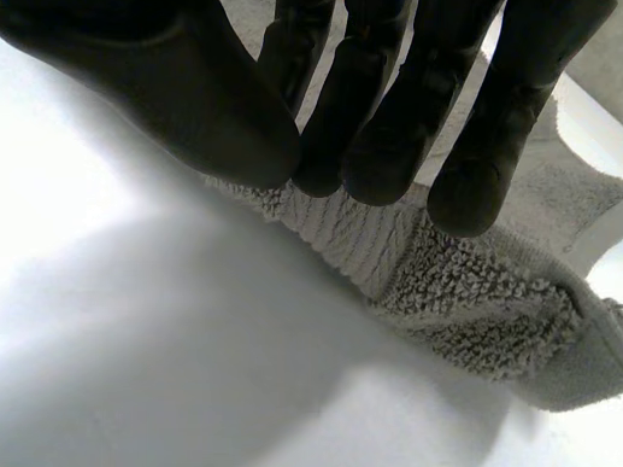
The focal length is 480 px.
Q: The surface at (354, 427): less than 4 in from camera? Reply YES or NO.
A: NO
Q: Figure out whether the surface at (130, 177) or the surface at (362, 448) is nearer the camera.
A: The surface at (362, 448)
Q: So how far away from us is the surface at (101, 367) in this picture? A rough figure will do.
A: ~5 in
